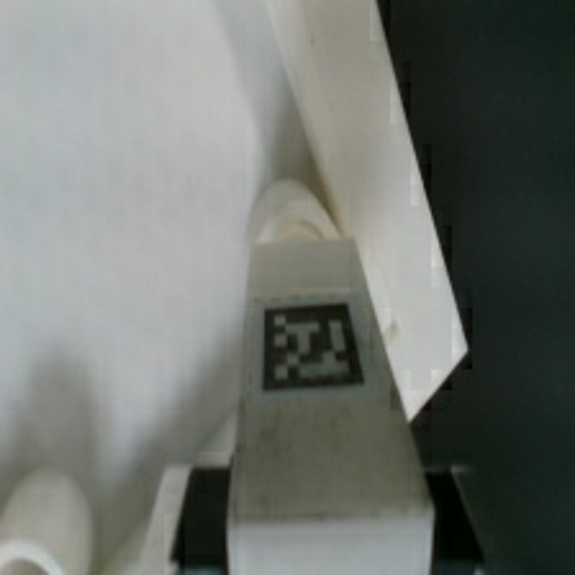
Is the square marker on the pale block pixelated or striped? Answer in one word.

Pixelated

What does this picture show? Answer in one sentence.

A blurry close-up shows a pale block with a square printed marker in front of a white surface, with rounded white pieces and a pale flat board nearby and a dark area on the right.

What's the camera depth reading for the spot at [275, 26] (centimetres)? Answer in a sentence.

The camera is 13.8 centimeters from the spot at [275, 26].

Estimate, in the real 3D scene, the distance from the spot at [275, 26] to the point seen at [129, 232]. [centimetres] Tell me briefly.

Close to 6.7 centimeters.

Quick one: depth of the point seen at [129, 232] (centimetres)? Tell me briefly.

14.9 centimeters.

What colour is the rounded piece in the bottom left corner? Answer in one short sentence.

It is white.

